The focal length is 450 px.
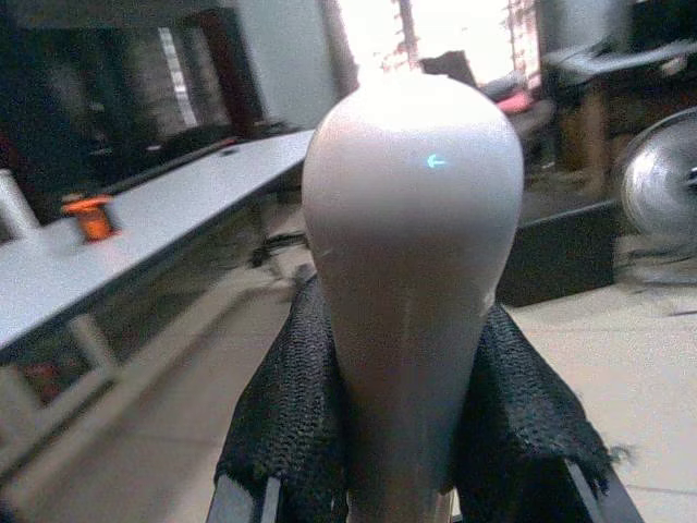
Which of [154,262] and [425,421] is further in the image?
[154,262]

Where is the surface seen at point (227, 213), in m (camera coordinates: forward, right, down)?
(0.908, -0.253, -0.103)

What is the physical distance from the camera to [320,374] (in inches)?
2.48

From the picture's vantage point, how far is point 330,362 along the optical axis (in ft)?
0.211

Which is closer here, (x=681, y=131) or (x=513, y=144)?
(x=513, y=144)

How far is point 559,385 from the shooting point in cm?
6.5

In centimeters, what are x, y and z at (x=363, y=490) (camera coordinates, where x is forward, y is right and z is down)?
(7.4, 0.2, 3.8)

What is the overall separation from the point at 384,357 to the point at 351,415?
1.3 cm

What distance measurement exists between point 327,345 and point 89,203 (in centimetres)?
101.1

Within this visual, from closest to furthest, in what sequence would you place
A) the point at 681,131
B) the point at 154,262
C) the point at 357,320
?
the point at 357,320
the point at 154,262
the point at 681,131

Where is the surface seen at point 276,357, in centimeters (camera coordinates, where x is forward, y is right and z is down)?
(6.7, -1.1, 1.4)

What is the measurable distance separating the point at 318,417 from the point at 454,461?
0.086 ft

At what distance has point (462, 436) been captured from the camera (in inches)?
2.71

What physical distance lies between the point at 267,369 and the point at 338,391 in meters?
0.011

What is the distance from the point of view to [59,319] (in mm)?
609

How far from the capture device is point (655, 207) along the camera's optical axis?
1254 millimetres

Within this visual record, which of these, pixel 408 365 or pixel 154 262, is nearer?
pixel 408 365

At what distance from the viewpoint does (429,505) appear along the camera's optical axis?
75 mm

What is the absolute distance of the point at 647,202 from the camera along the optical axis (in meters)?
1.261

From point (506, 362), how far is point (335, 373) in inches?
1.00

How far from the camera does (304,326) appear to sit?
0.068m

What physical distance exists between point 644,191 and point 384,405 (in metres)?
1.482

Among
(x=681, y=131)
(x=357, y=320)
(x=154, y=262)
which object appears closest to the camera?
(x=357, y=320)
